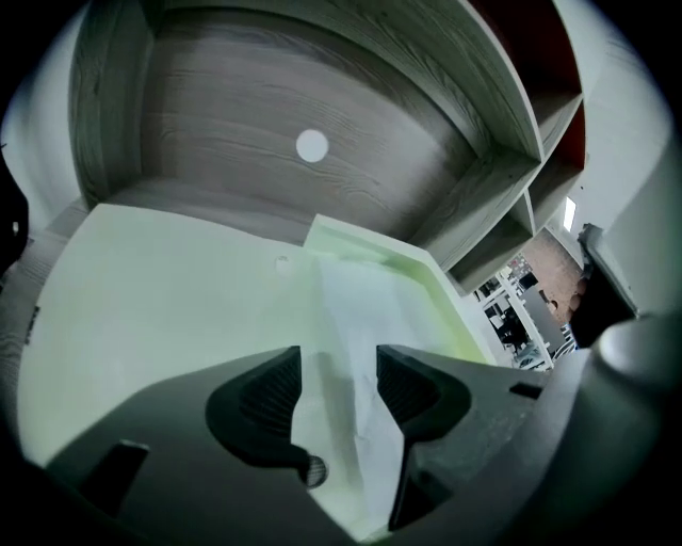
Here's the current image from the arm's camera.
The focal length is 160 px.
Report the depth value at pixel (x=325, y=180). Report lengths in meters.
0.258 m from the camera.
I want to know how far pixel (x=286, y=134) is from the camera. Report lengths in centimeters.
I'd say 19.0 cm.
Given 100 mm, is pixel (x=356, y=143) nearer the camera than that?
No.
